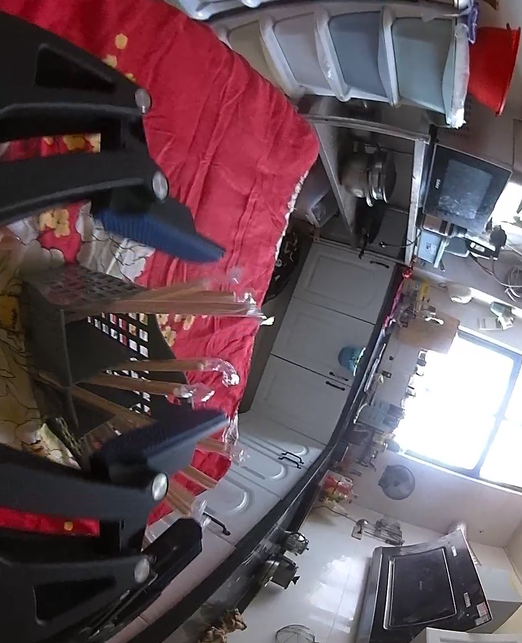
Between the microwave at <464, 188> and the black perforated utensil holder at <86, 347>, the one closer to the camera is the black perforated utensil holder.
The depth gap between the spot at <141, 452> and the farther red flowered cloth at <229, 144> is 290 millimetres.
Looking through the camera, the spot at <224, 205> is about 412 millimetres away.
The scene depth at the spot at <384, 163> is 1043 millimetres.
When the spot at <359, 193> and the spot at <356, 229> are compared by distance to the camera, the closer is the spot at <359, 193>.
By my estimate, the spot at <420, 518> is 1882 millimetres from the camera.
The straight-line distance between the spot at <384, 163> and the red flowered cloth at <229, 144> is 953 millimetres.
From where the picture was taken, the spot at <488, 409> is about 1918 millimetres away.
